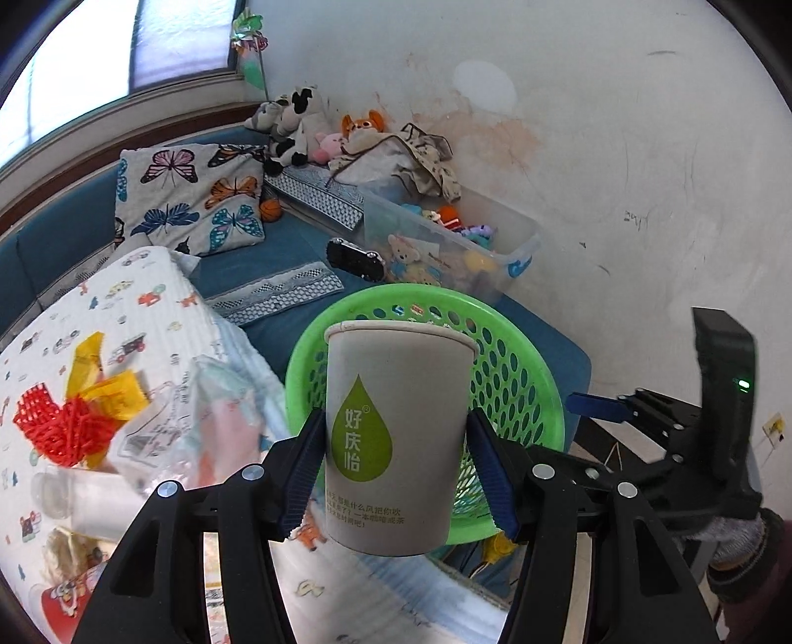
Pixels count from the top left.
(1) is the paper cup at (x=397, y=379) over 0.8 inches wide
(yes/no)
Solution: yes
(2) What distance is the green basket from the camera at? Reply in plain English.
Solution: Depth: 13.5 inches.
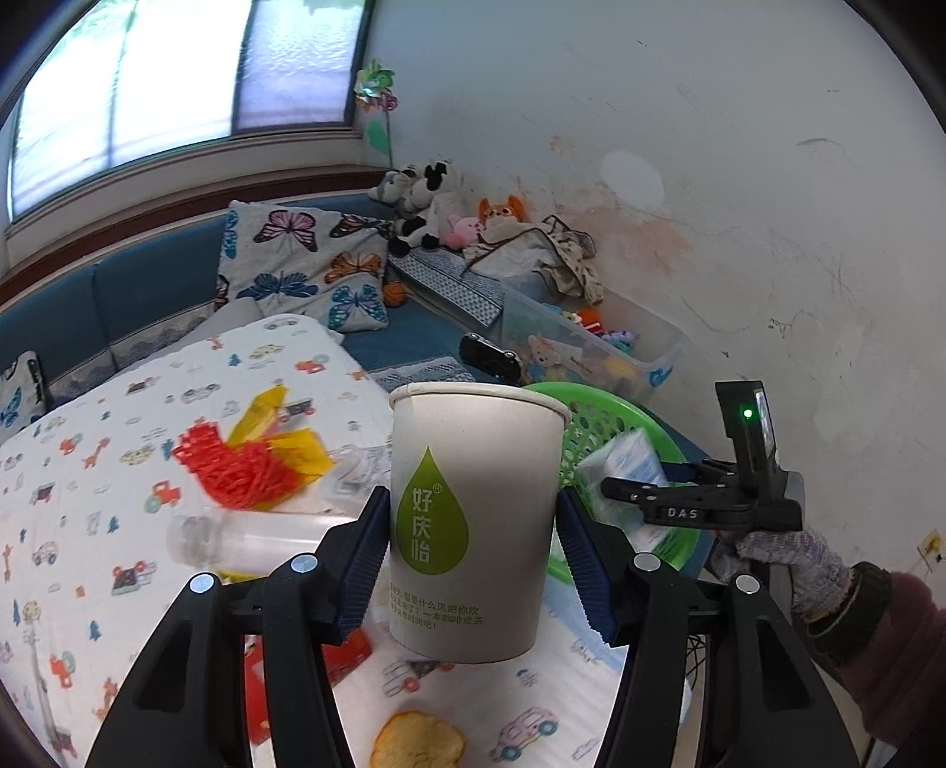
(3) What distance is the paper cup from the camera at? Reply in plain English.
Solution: Depth: 3.8 inches.
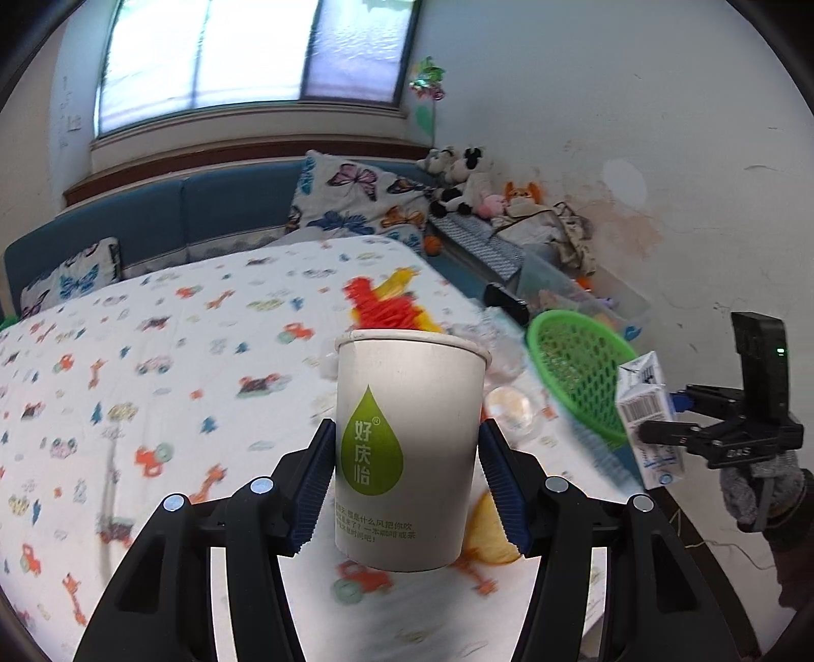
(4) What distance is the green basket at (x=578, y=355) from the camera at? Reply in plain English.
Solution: Depth: 21.4 inches.
